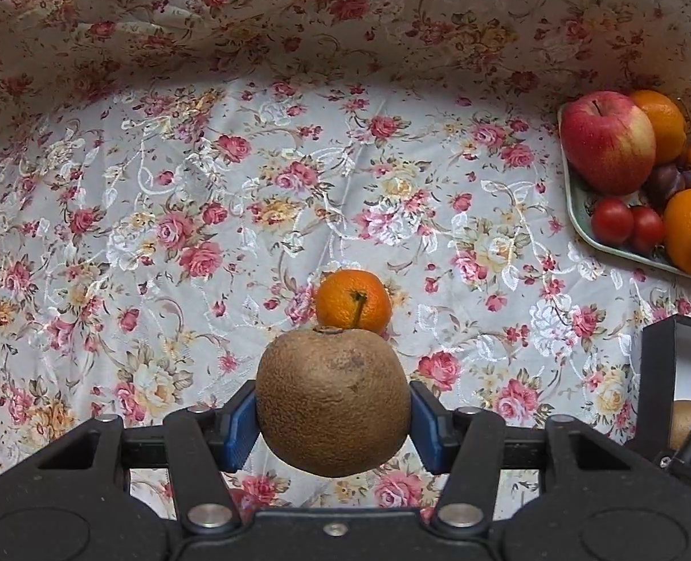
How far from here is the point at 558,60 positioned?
28.4 cm

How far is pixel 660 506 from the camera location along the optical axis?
0.168ft

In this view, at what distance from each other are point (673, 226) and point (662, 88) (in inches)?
5.37

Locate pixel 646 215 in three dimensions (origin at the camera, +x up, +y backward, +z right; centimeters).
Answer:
(5.1, -26.2, 22.8)

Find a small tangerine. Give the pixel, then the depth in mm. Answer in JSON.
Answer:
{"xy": [353, 301], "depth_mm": 228}

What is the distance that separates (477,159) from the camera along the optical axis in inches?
11.77

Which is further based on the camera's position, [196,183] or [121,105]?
[121,105]

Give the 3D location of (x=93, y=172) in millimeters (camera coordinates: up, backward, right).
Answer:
(88, -291, -202)

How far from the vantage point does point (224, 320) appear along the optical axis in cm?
25.4

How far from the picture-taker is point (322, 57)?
0.326m

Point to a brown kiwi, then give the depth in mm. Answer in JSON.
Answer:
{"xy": [333, 404], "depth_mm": 116}

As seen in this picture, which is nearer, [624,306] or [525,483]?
[525,483]

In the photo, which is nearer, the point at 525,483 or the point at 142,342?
the point at 525,483

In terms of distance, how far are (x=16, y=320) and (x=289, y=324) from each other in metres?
0.212

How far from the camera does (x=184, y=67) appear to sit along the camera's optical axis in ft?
1.088

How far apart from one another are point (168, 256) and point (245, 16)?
19.7cm

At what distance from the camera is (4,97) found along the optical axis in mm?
295

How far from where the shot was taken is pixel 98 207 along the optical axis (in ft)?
0.919

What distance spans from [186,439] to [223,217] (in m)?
0.214
